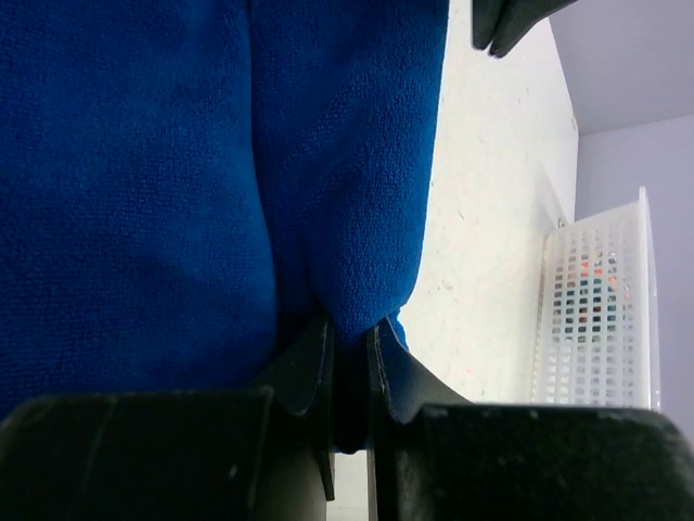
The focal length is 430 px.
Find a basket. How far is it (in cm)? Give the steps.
Position in the image: (596, 350)
Opposite edges: (542, 298), (655, 298)
Size in the image = 655 − 542 = 113 px
True size ≈ 11.0 cm
Distance from the camera = focal length × true size / size in the image = 430 × 11.0 / 113 = 41.9 cm
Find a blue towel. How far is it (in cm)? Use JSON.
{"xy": [215, 162], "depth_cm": 13.0}
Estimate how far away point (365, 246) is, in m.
0.126
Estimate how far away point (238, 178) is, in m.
0.136
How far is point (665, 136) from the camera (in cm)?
72.2
